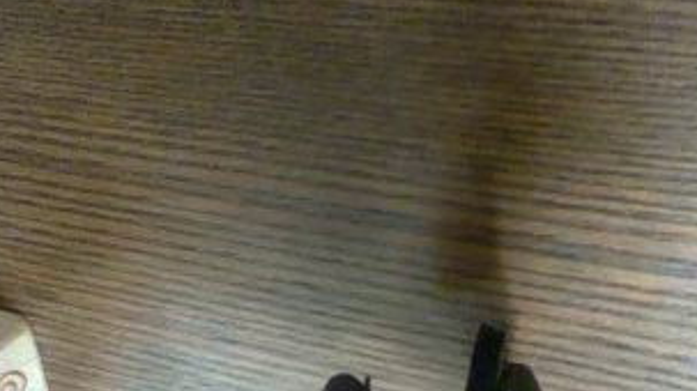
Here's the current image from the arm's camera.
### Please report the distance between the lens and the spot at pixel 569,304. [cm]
Roughly 9.5 centimeters.

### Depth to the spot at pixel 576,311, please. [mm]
95 millimeters.

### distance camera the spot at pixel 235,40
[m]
Estimated at 0.095 meters.

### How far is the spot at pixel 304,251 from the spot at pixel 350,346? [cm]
Roughly 1.6 centimeters.

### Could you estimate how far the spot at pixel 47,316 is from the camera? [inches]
5.3 inches, roughly.

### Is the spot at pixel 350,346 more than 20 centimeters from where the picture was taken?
no

